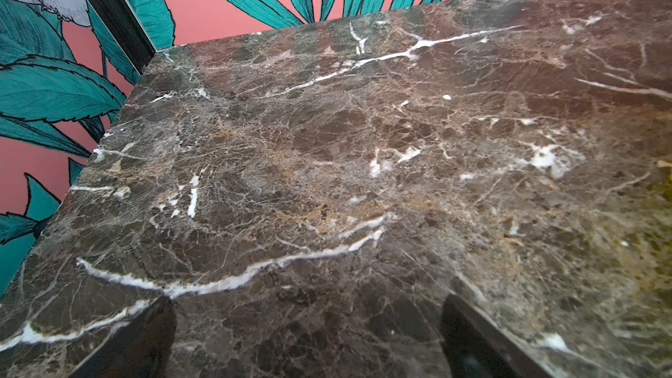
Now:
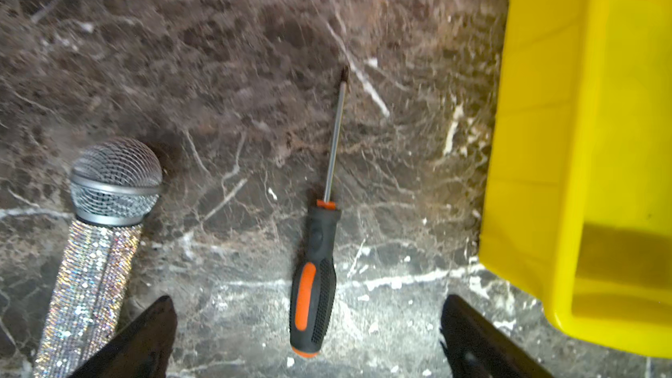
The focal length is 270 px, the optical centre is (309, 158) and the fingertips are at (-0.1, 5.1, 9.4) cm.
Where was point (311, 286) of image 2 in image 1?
out of view
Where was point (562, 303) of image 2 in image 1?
out of view
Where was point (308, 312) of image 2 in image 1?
out of view
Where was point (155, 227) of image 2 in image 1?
out of view
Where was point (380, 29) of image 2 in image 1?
[533, 283]
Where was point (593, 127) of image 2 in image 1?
out of view
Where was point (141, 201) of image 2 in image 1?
out of view
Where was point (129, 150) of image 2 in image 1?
out of view
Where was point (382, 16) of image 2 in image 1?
[524, 263]
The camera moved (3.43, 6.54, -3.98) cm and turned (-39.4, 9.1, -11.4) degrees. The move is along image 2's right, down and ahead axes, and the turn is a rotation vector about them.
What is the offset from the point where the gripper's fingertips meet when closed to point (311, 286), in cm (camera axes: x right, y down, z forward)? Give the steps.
Same point in image 1: out of view, so can't triangulate
Estimated depth: about 18.2 cm
Right of the camera: about 0.1 cm
Down from the camera: about 8.1 cm
From the fingertips = (right, down, depth) - fingertips = (0.1, 8.1, 18.2) - (-0.1, 5.1, 9.4) = (0.2, 3.0, 8.8) cm
Would closing now pinch that exact spot? no
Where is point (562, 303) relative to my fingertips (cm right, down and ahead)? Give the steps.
Same point in image 1: out of view, so can't triangulate
Estimated depth: about 14.0 cm
Right of the camera: about 13.2 cm
Down from the camera: about 7.1 cm
From the fingertips = (right, down, depth) - fingertips = (13.2, 7.1, 14.0) - (-0.1, 5.1, 9.4) = (13.3, 2.0, 4.6) cm
Would closing now pinch that exact spot? no
